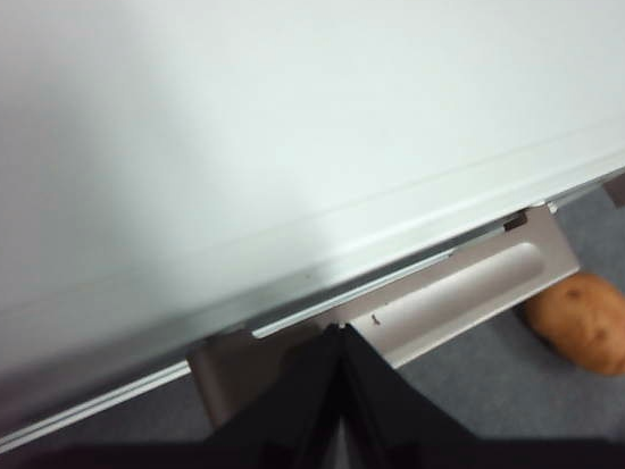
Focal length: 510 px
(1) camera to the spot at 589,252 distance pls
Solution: 45.0 centimeters
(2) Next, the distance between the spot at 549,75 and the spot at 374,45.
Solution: 7.0 centimeters
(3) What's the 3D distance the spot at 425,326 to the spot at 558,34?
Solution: 12.9 centimeters
